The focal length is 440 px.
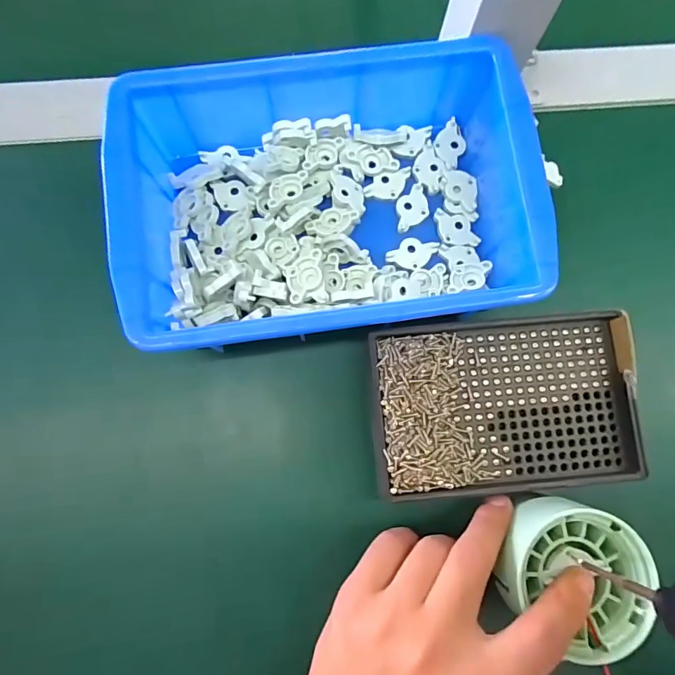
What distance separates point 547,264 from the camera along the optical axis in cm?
20.6

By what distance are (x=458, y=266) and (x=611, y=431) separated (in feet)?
0.40

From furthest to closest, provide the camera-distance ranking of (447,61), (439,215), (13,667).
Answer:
(13,667) > (439,215) > (447,61)

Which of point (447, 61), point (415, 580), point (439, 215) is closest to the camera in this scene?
point (415, 580)

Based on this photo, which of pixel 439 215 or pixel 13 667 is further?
pixel 13 667

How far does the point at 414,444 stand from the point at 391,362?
0.143 feet

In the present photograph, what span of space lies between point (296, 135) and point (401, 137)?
0.06 m

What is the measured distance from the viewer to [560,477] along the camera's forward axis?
0.768 ft

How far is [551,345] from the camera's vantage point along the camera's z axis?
0.25 m

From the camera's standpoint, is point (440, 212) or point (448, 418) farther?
point (440, 212)

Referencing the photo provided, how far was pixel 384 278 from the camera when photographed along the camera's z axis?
9.33 inches

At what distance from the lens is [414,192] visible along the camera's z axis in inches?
10.36

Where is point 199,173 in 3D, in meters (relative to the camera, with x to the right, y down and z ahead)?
(-0.079, -0.094, 0.257)

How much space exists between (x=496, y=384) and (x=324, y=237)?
0.413 feet

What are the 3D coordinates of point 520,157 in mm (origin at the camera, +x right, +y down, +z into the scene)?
(88, -87, 216)

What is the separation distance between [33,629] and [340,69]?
1655 mm

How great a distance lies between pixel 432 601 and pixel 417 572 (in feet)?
0.04

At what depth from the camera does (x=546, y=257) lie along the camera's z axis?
20.7 centimetres

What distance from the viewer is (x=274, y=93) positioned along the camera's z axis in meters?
0.23

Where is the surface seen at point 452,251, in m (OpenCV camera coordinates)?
(0.067, -0.050, 0.258)

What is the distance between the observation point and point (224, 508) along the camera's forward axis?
63.1 cm

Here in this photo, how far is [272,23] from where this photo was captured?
1.07m
